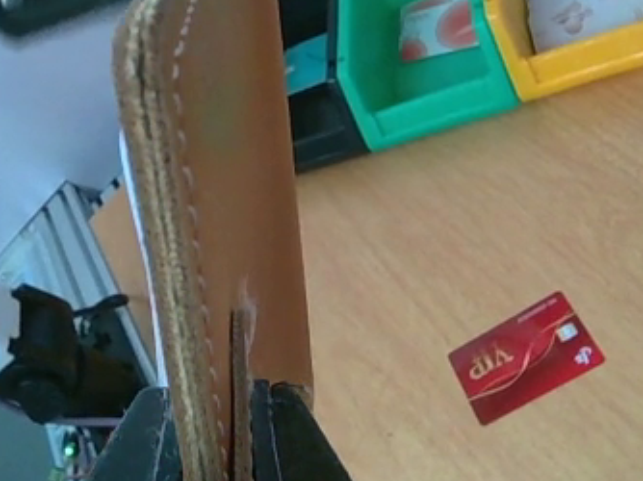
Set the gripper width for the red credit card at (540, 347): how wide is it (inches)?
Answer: roughly 1.9 in
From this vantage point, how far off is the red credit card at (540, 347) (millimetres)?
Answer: I'd say 470 mm.
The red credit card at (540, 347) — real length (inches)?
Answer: I'd put the red credit card at (540, 347) at 3.2 in.
